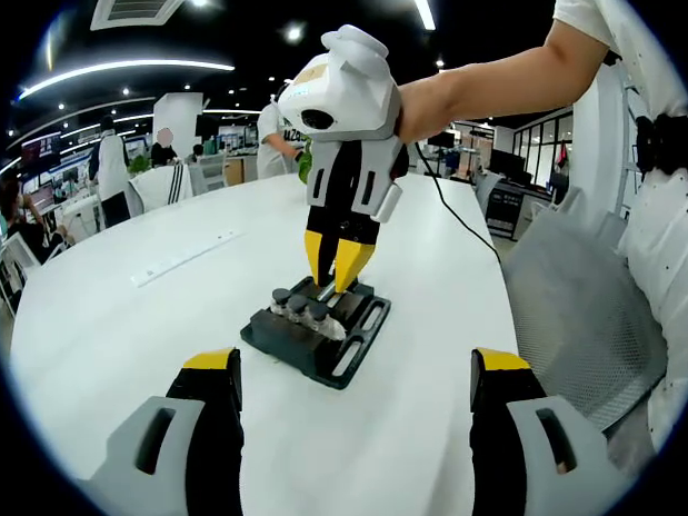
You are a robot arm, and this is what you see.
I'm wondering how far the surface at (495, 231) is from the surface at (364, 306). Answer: 296 centimetres
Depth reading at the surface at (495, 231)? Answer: 254 centimetres
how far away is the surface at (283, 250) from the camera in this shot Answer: 48 centimetres
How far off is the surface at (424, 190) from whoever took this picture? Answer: 121 centimetres
